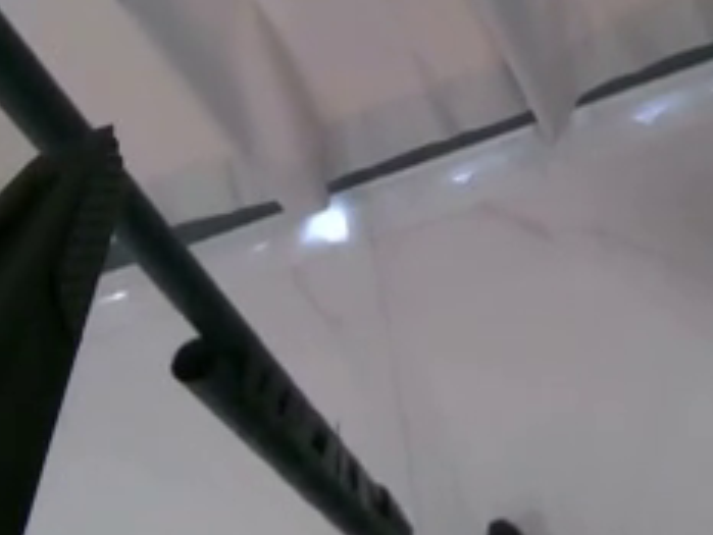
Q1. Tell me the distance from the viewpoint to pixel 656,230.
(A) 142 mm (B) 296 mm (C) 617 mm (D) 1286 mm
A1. D

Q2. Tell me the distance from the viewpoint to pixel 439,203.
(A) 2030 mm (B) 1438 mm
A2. B

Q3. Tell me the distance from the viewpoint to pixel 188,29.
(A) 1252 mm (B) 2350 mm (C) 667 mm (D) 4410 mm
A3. A

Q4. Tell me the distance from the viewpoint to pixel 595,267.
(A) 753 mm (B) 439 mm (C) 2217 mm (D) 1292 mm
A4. D

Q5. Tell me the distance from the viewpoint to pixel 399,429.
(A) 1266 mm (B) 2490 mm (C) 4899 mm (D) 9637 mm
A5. A

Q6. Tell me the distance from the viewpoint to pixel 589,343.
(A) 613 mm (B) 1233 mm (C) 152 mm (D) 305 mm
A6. B

